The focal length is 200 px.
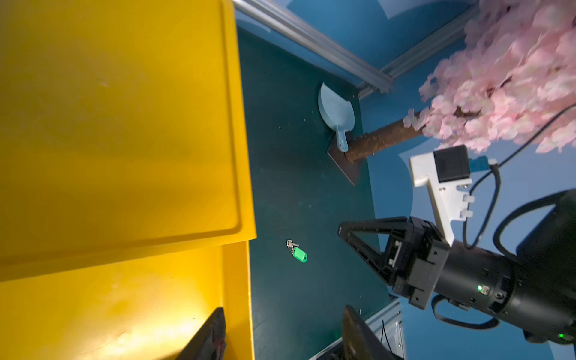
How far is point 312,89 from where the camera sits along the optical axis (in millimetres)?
561

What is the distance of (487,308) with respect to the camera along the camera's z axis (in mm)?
185

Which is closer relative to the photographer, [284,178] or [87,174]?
[87,174]

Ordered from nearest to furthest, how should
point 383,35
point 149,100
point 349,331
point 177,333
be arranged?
point 349,331 → point 149,100 → point 177,333 → point 383,35

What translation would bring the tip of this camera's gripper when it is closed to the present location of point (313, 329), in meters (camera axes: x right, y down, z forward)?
(0.066, 0.242, 0.366)

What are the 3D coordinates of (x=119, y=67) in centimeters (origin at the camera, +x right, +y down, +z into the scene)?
(-10.4, -7.5, 12.7)

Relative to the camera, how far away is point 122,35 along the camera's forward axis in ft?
0.426

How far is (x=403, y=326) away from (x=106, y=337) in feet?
2.745

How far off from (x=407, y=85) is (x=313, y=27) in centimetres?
36.6

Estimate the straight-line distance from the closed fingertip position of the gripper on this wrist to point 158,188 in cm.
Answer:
10.5

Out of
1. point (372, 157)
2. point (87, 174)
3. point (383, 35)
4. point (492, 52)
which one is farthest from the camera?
point (372, 157)

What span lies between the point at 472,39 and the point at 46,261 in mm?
672

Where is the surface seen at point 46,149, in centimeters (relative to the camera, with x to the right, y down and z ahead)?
(-12.3, -2.1, 10.4)

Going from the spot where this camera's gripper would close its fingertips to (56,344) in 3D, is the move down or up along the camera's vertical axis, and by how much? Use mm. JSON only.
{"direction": "down", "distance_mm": 49}

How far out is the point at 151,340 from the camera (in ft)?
0.571

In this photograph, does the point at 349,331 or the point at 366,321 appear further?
the point at 366,321

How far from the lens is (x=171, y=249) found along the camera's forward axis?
0.132 metres

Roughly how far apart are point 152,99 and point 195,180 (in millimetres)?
58

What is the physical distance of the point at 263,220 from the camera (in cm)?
42.2

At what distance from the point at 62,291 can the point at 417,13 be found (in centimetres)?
75.9

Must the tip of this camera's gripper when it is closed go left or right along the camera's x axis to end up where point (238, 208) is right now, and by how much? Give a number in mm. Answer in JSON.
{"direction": "left", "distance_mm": 37}

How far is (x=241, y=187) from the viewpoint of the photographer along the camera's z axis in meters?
0.164

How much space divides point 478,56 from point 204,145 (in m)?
0.462

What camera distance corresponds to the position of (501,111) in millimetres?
326

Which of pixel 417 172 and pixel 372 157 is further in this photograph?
pixel 372 157

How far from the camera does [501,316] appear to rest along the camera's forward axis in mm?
177

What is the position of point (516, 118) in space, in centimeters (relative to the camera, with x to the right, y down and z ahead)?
(38.6, -11.7, 33.4)
